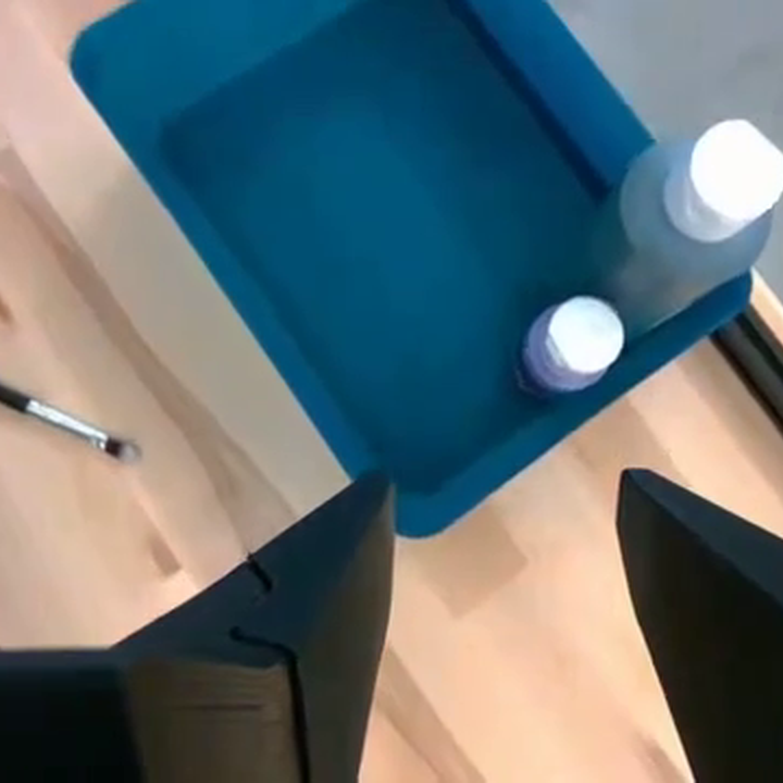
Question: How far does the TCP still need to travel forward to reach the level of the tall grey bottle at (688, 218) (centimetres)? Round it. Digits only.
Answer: 11

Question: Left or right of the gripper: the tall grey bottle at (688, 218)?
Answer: right

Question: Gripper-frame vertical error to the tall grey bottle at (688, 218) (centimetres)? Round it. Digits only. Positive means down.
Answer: -3

